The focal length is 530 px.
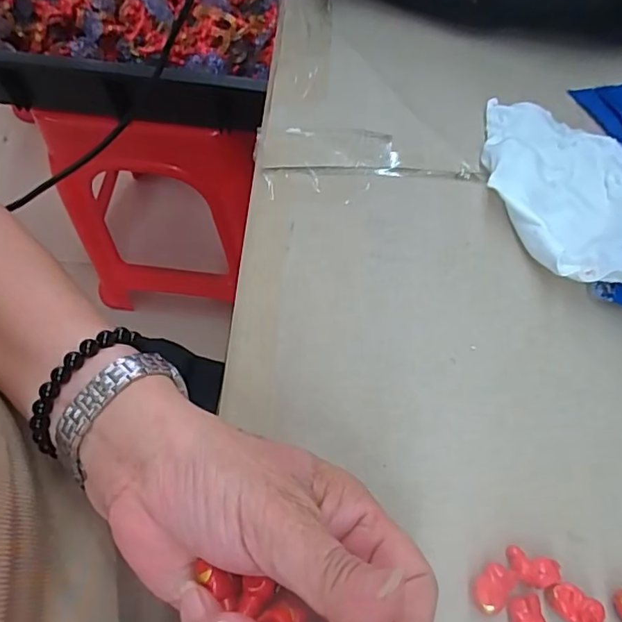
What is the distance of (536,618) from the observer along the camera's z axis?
0.709ft

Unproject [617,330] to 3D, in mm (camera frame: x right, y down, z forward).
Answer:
(158, 10, 275)

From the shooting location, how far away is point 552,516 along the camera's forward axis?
0.793ft

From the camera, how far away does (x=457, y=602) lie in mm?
229

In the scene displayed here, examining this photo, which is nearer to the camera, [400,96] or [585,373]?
[585,373]

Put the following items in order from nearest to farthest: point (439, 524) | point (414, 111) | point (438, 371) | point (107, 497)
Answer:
1. point (107, 497)
2. point (439, 524)
3. point (438, 371)
4. point (414, 111)

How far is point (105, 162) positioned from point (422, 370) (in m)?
0.594

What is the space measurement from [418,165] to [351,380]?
13.6 cm

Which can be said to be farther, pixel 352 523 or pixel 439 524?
pixel 439 524

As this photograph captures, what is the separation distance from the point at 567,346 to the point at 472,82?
0.610ft

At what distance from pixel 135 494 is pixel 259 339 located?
0.106 meters

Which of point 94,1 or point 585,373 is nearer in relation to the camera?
point 585,373

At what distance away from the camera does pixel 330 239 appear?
0.991ft

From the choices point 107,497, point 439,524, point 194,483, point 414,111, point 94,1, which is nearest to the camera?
point 194,483

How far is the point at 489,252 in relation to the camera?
0.959 feet

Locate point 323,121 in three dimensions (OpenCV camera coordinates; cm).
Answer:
(0.8, -11.8, 33.5)

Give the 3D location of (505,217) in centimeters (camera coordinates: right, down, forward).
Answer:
(10.9, -5.2, 29.9)

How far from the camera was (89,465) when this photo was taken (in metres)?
0.218

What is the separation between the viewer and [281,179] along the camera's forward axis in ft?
1.057

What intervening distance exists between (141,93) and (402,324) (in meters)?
0.475

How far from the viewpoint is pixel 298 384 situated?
0.268 meters

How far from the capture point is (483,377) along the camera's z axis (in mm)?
265

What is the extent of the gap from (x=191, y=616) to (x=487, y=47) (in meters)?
0.368
